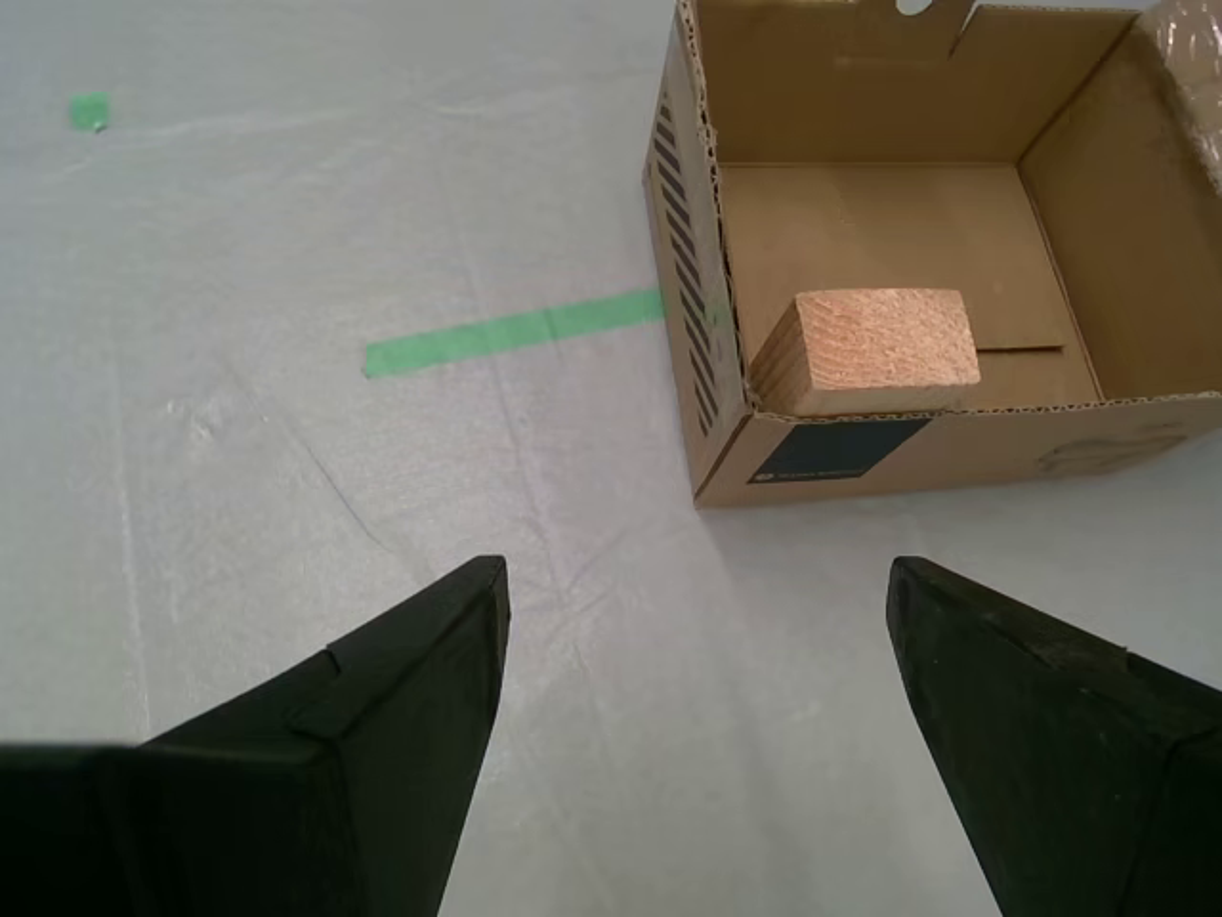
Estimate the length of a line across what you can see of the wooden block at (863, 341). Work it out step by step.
Actual span ~ 4.1 cm
Edges: (861, 289), (867, 411)
Apparent span = sqrt((867 - 861)**2 + (411 - 289)**2) = 122 px
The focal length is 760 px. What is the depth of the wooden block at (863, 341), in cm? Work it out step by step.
Depth = focal length * actual span / apparent span = 760 * 4.1 / 122 = 25.5 cm
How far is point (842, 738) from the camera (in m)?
0.326
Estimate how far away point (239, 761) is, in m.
0.046
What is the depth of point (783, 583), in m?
0.348
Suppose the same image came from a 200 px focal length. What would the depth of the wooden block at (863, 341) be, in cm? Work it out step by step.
Depth = focal length * actual span / apparent span = 200 * 4.1 / 122 = 6.7 cm
